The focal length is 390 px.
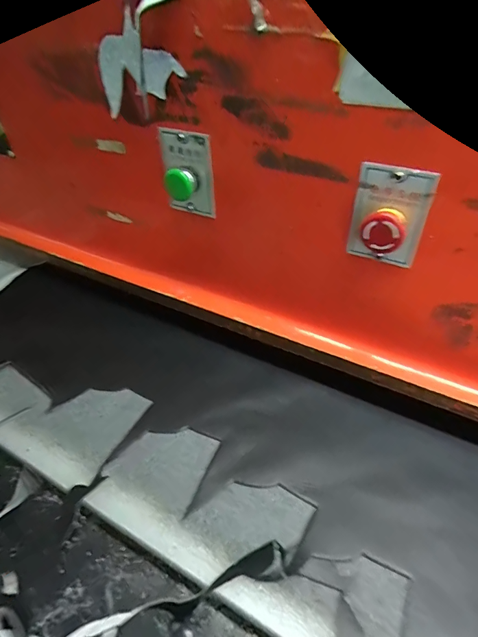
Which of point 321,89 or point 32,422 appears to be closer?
point 321,89

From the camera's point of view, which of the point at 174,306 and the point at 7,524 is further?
the point at 174,306

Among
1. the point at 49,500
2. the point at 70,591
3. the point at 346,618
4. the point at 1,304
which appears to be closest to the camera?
the point at 346,618

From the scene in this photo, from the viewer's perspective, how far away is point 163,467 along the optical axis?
43.2 cm

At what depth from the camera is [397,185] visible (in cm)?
31.8

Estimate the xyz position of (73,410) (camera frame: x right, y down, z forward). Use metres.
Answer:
(-0.207, 0.115, 0.488)

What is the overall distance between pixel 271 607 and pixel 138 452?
8.07 inches

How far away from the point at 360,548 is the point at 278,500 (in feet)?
0.286

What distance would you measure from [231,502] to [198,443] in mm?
78

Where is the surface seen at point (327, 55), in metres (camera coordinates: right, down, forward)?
(0.066, -0.196, 0.286)

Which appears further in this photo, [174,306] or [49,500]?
[174,306]

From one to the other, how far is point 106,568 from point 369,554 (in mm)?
260

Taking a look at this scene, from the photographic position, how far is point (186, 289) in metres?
0.544

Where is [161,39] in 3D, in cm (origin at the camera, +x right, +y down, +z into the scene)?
(-6.6, -23.6, 32.6)

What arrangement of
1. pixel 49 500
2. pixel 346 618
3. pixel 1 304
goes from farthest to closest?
pixel 1 304
pixel 49 500
pixel 346 618

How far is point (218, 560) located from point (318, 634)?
0.102 metres

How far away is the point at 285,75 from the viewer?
11.93 inches

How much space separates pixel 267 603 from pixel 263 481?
0.352 feet

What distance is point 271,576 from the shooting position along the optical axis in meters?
0.350

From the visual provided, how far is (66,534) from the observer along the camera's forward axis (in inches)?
15.90

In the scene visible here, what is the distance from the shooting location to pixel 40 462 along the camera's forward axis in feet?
1.433

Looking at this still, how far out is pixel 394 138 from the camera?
0.300 m

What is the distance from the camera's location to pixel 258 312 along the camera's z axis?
0.504m
